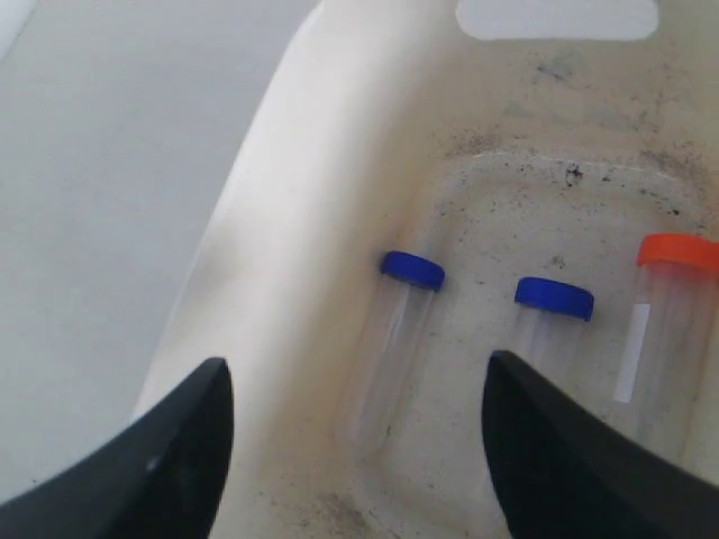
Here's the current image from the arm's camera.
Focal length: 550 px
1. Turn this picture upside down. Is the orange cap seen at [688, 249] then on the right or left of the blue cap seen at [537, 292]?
left
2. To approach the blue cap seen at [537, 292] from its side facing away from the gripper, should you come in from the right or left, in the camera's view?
right
